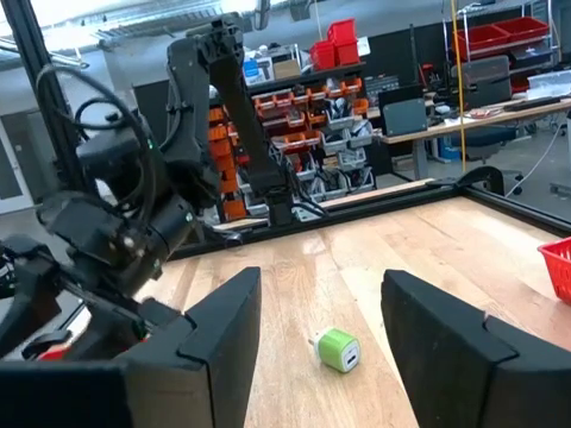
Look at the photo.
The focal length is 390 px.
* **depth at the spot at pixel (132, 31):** 403.0 centimetres.
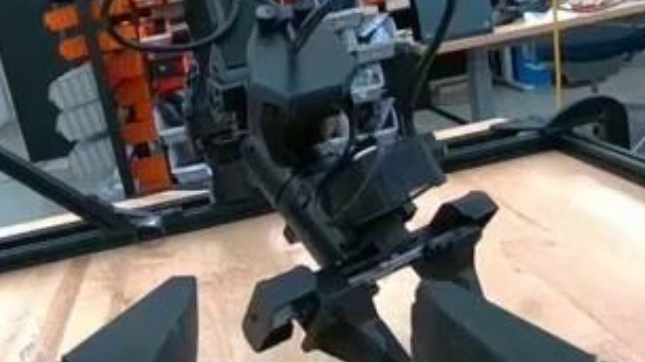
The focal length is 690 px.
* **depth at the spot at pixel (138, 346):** 7.7 centimetres.
